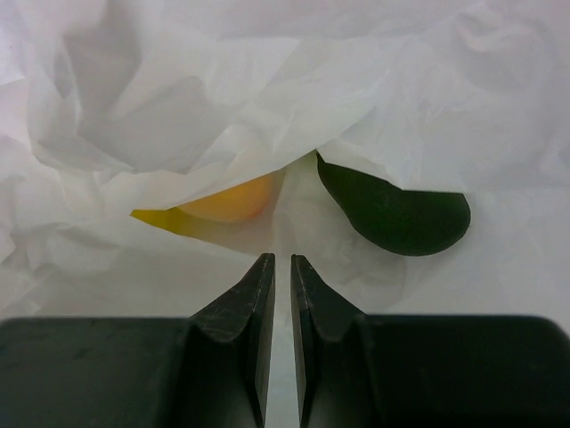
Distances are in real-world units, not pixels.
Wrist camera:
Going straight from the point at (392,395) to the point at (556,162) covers 25.2cm.
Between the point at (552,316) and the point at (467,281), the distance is 4.9cm.
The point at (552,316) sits 20.6cm from the camera.
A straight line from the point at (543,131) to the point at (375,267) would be 13.6cm long.
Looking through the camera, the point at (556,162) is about 21.8cm away.
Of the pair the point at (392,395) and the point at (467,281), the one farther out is the point at (467,281).
